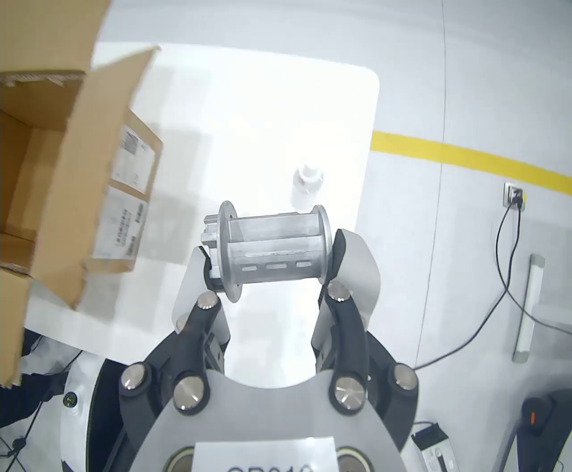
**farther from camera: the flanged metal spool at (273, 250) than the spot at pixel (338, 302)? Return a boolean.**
true

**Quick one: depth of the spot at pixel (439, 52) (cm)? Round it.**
105

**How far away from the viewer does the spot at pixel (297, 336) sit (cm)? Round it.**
34

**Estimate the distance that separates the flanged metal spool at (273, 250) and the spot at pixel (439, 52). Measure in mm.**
1625

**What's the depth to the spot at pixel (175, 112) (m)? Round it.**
0.38

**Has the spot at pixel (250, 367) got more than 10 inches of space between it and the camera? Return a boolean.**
true

